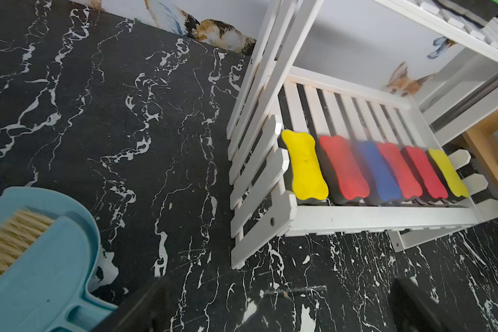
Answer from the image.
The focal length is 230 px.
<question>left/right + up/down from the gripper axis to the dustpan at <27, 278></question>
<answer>0.222 metres left / 0.093 metres down</answer>
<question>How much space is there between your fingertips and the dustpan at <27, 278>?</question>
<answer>0.252 metres</answer>
